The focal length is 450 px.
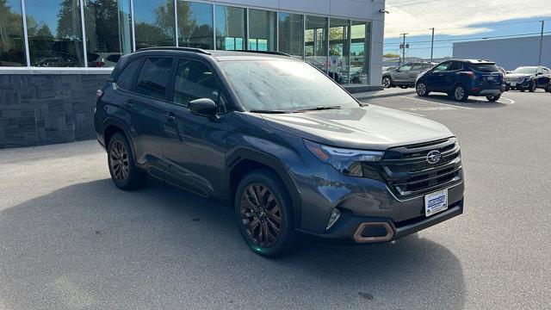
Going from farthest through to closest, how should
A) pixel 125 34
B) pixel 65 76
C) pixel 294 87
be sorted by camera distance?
pixel 125 34
pixel 65 76
pixel 294 87

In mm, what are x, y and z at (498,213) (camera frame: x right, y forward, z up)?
(2563, 5160, -667)

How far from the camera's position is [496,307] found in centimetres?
314

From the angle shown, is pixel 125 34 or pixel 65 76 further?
pixel 125 34

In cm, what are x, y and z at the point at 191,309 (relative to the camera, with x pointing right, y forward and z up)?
(-58, 312, -107)

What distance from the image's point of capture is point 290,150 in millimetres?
3533

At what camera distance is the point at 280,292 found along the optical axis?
3.37 meters

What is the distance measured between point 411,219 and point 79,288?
8.57 ft

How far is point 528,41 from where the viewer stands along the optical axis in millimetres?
68438

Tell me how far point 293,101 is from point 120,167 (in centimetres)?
284

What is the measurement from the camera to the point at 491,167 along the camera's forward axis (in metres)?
7.46

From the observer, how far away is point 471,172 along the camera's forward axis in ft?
23.3

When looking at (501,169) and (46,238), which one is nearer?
(46,238)

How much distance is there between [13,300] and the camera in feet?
10.6

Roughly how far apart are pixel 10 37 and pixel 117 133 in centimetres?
661

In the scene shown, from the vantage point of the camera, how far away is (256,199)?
154 inches

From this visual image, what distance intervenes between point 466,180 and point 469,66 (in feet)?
43.2

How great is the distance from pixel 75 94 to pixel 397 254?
8.64 m

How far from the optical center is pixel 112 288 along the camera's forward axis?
341cm

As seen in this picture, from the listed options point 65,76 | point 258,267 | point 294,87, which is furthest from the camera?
point 65,76

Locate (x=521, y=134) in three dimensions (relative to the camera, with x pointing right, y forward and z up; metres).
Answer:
(5.93, 10.85, 0.49)

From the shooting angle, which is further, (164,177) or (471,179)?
(471,179)

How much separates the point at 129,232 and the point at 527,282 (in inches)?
142
